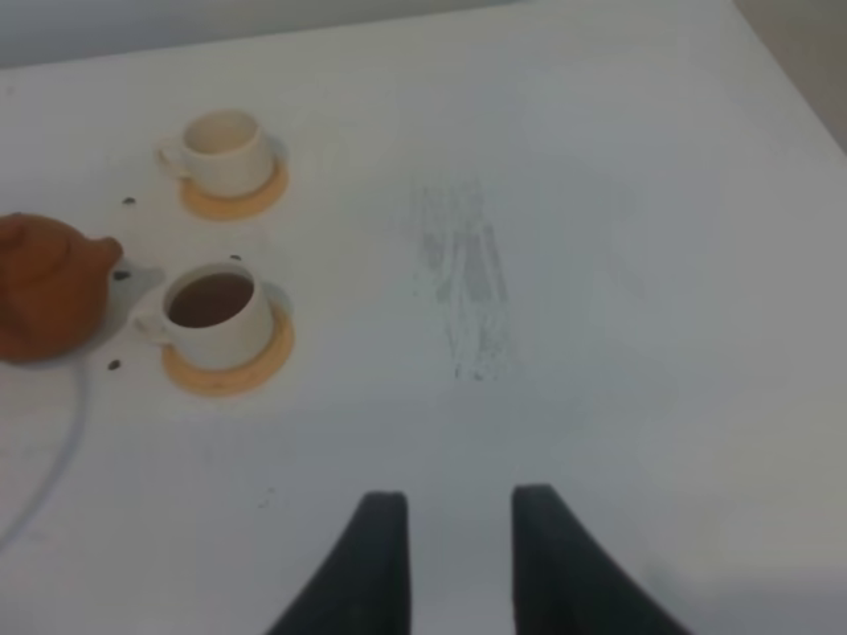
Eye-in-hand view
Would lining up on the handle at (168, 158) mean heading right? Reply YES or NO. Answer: NO
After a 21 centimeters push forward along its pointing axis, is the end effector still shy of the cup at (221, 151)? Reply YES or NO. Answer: YES
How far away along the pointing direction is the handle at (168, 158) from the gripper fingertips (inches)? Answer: Along the gripper's pointing direction, the handle at (168, 158) lies ahead of the fingertips by 16.4 inches.
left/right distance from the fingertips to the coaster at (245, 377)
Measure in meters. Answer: The sideways correction needed to align the end effector with the coaster at (245, 377) is 0.096 meters left.
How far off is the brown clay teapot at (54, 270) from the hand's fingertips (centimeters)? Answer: The separation between the fingertips and the brown clay teapot at (54, 270) measures 33.7 centimeters.
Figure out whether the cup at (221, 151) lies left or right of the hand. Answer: The cup at (221, 151) lies to the gripper's left.
